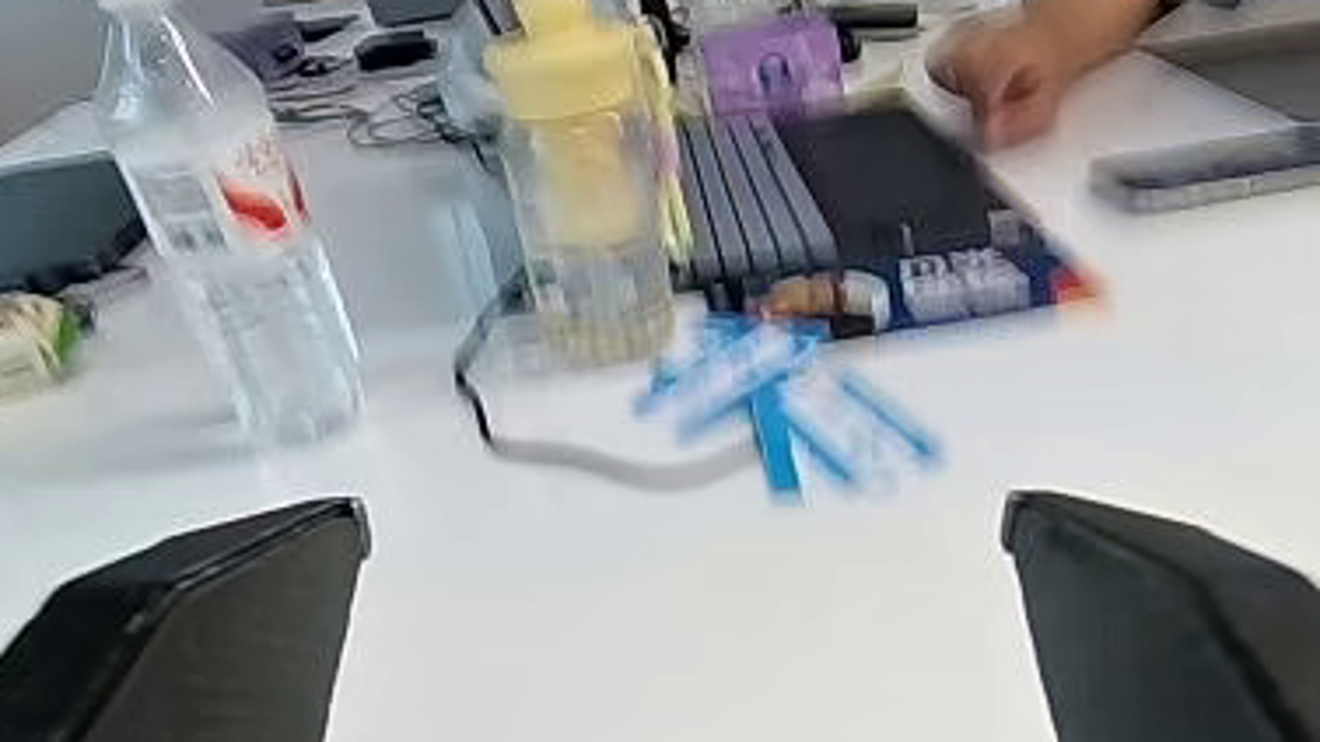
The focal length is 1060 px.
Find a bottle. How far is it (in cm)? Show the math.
Position in the image: (187, 117)
Edge pixels: (148, 224), (285, 161)
Apparent size = sqrt((285 - 148)^2 + (224 - 161)^2) = 151 px
Real size ≈ 6.7 cm
Depth = focal length * real size / apparent size = 1060 * 6.7 / 151 = 47.0 cm
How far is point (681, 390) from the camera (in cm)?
54.3
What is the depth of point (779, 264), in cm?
60.5
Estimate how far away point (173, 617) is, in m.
0.070
